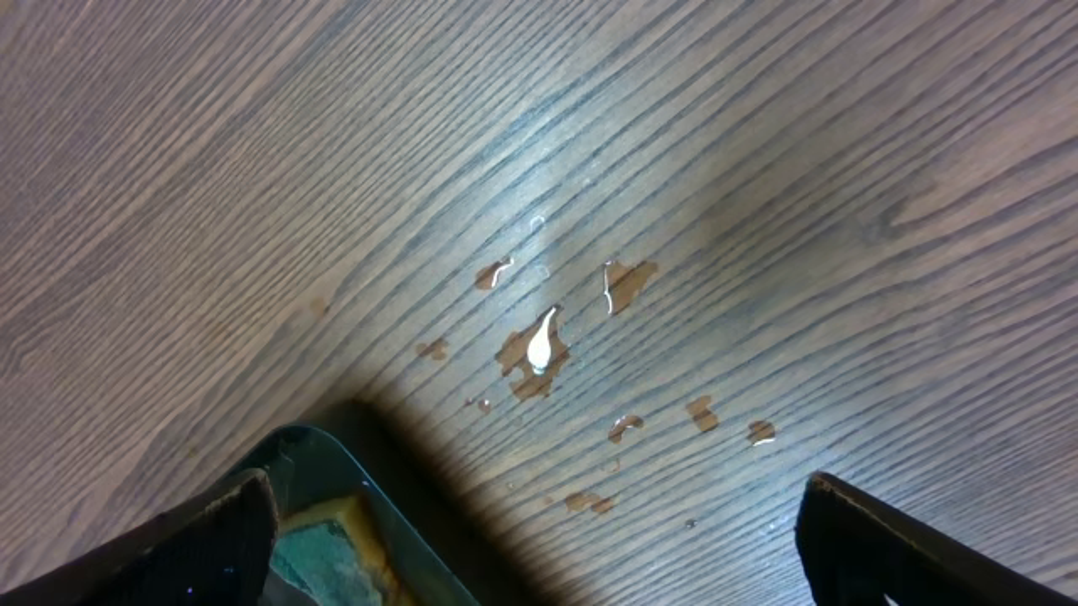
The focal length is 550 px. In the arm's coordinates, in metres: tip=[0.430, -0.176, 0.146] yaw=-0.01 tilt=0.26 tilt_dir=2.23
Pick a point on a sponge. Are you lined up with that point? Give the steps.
Sponge: at (320, 539)
Going straight down, the gripper lands at: (591, 303)
Error right in the picture ≈ -0.121 m
Error up in the picture ≈ -0.112 m
Picture right, in the arm's axes = (cos(yaw), sin(yaw)) = (cos(-0.01), sin(-0.01)) = (1.000, -0.010)
Picture up, in the arm's axes = (-sin(yaw), cos(yaw)) = (0.010, 1.000)
Move = error right × picture right + error up × picture up = -0.121 × (1.000, -0.010) + (-0.112) × (0.010, 1.000) = (-0.122, -0.111) m
New position = tip + move = (0.430, -0.176) + (-0.122, -0.111) = (0.308, -0.287) m
Distance to move = √((-0.122)² + (-0.111)²) = 0.165 m
Lined up (within 0.02 m)? 0.165 ≥ 0.02, so no
